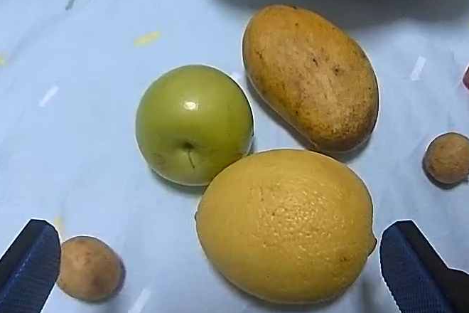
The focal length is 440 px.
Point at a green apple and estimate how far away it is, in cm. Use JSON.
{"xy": [193, 134], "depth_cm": 15.9}
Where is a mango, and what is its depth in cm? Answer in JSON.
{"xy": [310, 77], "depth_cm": 17.6}
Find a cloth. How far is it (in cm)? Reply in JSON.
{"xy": [82, 63], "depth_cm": 22.7}
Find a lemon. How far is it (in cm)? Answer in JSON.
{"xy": [286, 227], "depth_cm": 12.4}
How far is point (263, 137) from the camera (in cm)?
19.3
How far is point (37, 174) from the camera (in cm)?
19.3
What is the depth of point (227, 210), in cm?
13.2
